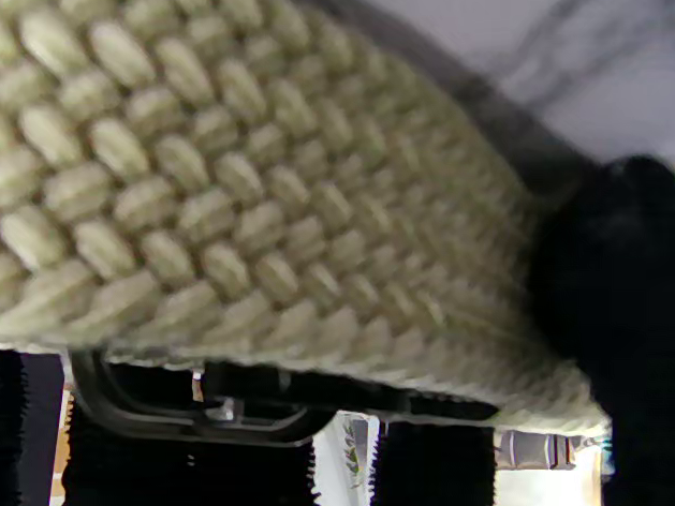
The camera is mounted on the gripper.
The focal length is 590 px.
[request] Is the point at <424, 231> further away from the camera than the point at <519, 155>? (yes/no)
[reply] No
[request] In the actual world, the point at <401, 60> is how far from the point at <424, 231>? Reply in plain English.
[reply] Roughly 1.8 centimetres in a straight line.
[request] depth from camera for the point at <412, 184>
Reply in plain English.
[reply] Approximately 6.6 centimetres.
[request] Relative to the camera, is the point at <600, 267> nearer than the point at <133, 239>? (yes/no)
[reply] No
